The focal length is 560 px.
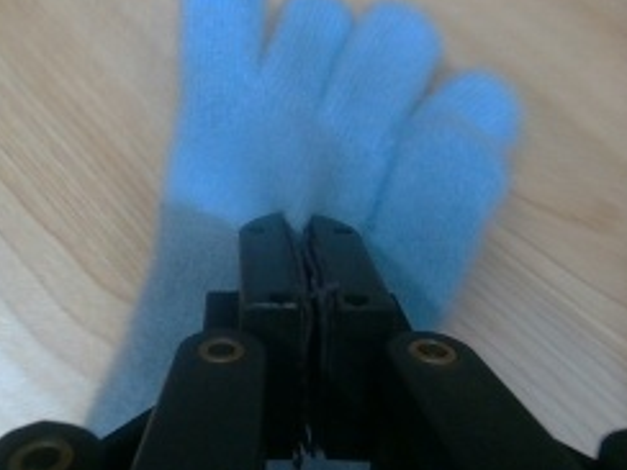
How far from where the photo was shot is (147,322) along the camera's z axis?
0.115m

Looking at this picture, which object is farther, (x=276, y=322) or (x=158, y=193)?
(x=158, y=193)

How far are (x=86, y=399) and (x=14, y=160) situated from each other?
6.1 cm

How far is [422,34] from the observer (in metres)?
0.135

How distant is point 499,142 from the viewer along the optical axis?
12.9 centimetres

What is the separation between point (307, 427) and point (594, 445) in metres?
0.081

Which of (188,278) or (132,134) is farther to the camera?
(132,134)

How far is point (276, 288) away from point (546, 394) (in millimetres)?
82

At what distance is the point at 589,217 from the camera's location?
14.4 cm

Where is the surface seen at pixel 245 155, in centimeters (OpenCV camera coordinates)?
(-1.5, -1.7, 12.1)

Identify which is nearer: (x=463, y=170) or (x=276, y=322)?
(x=276, y=322)

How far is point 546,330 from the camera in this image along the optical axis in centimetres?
13.6

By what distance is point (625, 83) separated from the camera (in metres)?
0.154

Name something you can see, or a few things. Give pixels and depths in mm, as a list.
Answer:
- light blue glove (312,96): 129 mm

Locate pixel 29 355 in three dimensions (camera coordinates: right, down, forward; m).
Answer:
(-0.065, 0.028, 0.119)

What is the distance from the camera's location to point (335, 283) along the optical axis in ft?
0.271

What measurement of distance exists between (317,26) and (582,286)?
8.7cm

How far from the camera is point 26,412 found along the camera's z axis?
4.59 inches
